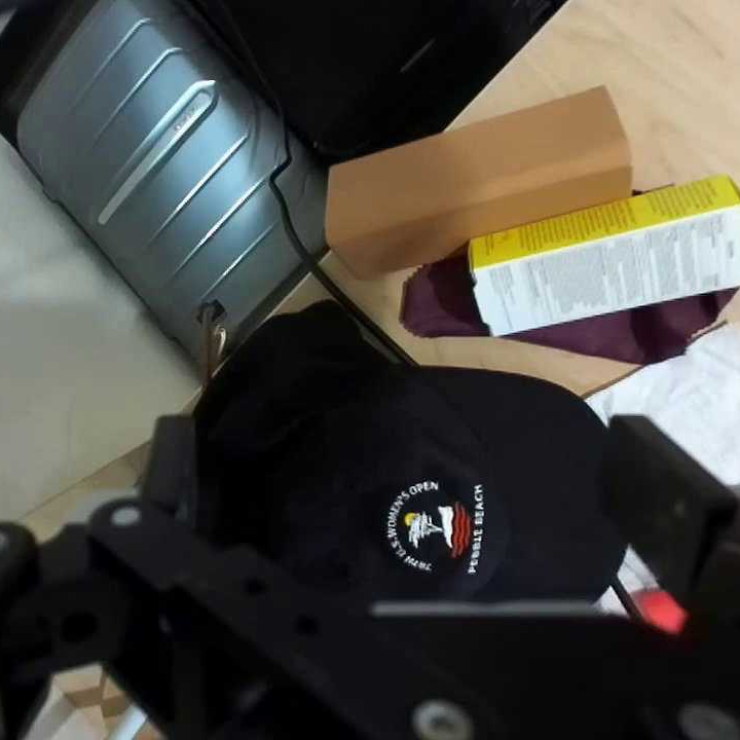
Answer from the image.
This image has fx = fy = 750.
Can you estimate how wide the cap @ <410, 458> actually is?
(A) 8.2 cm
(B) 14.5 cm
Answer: B
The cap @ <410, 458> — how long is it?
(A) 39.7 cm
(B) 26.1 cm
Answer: B
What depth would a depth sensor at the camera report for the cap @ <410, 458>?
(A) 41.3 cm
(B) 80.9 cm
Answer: A
